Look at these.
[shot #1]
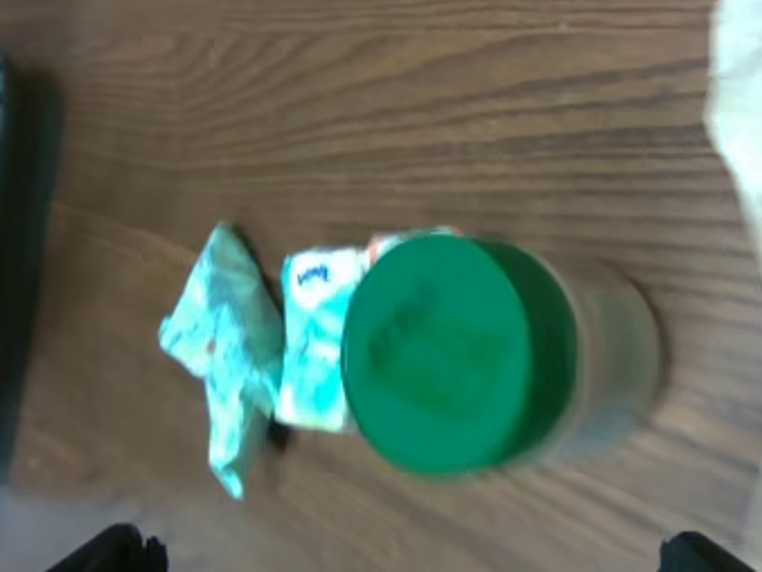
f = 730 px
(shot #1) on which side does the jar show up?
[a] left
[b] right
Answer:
[b] right
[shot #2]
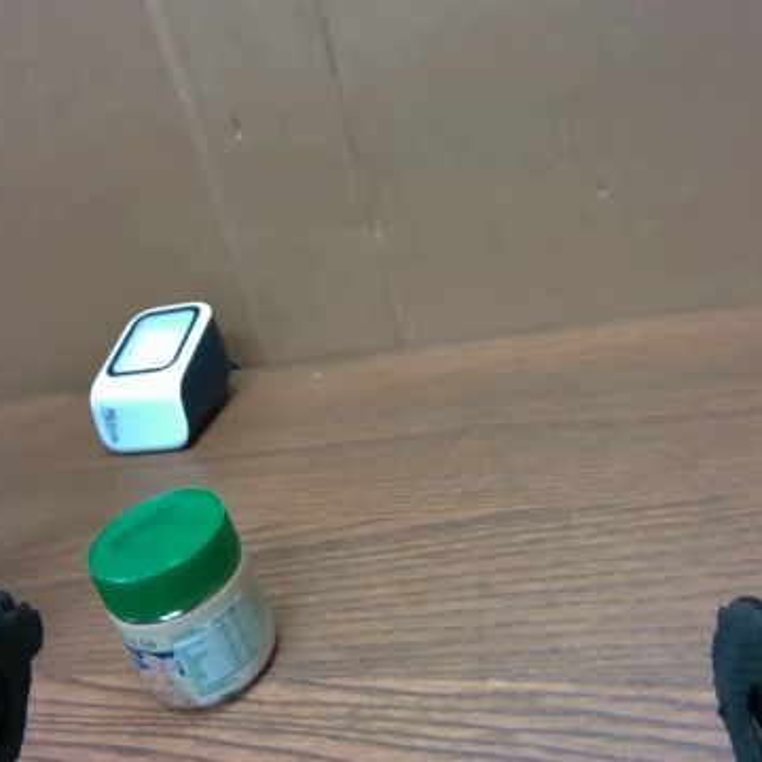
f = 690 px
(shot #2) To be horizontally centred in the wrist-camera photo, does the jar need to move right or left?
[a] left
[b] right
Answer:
[b] right
